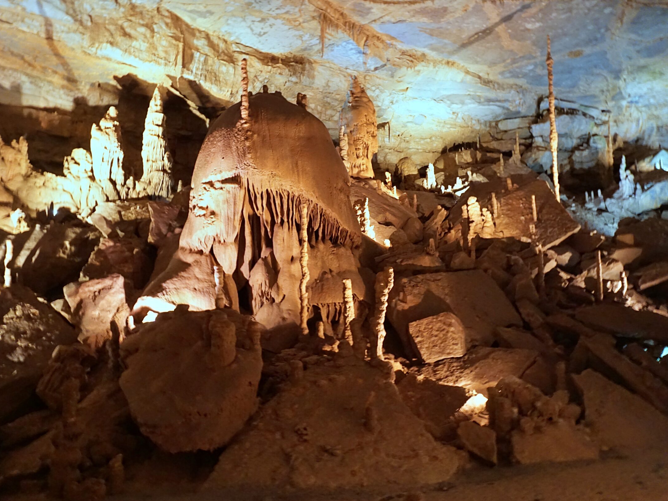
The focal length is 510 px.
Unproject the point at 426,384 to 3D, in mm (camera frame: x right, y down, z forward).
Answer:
(1434, 2087, 8019)

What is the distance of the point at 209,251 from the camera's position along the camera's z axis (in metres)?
8.98

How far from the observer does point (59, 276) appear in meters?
10.6

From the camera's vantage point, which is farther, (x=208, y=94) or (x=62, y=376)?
(x=208, y=94)

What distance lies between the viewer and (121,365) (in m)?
7.82

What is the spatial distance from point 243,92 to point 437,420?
6.12 meters

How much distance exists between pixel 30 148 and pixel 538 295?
47.1ft

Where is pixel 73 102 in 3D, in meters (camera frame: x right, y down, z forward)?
(-8.07, -4.58, 15.73)

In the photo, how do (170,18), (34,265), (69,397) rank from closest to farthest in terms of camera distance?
1. (69,397)
2. (34,265)
3. (170,18)

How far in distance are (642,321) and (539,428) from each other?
424cm

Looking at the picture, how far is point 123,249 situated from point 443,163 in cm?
1775

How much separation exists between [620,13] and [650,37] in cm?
240

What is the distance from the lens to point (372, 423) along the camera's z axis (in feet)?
19.7

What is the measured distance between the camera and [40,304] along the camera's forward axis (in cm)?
901

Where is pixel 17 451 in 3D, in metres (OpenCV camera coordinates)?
(-3.78, 2.39, 6.04)

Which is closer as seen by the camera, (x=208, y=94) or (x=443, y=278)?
(x=443, y=278)

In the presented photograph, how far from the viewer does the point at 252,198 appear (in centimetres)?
899

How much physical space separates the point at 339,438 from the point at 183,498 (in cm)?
181

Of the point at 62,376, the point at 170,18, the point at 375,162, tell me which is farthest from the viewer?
the point at 375,162

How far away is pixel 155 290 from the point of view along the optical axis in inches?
331

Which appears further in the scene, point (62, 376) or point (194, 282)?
point (194, 282)

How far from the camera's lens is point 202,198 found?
887 cm

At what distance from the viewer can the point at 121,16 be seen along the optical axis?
13428 millimetres
